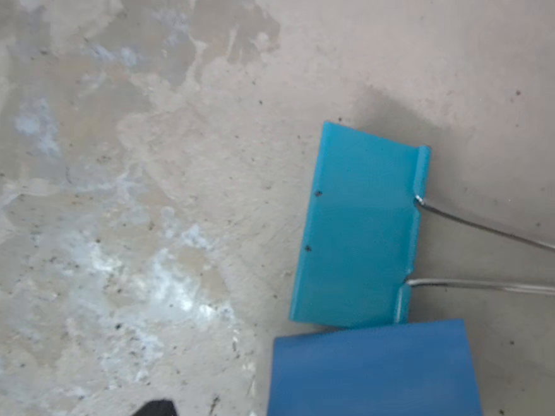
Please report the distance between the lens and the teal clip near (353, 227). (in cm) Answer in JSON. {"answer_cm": 11.5}
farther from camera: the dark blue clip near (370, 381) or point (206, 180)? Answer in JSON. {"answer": "point (206, 180)"}
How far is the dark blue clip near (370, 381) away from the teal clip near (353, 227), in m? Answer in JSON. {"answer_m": 0.037}
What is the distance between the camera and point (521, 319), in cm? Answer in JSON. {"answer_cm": 11.7}
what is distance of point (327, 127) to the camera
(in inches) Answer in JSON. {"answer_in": 4.6}
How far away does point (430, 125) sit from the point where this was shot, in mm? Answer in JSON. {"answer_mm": 132}
